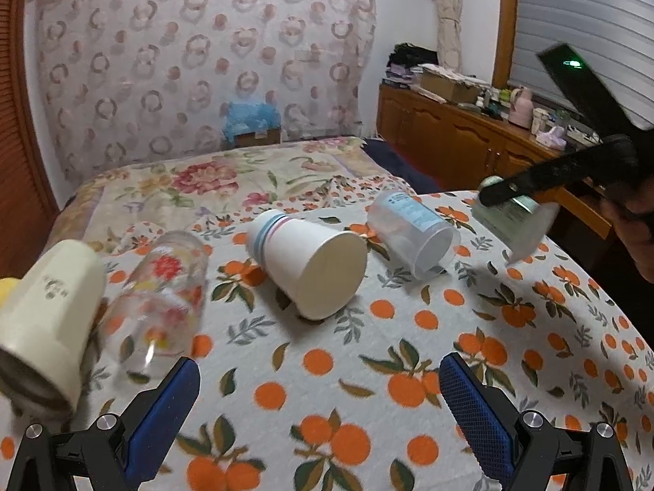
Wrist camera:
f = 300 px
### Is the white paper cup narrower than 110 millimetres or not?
yes

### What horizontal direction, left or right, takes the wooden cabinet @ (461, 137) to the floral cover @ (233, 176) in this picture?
left

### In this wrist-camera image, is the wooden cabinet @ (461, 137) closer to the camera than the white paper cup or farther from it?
farther

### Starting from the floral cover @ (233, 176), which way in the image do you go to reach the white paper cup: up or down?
down

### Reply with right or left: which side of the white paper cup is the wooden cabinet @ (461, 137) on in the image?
right

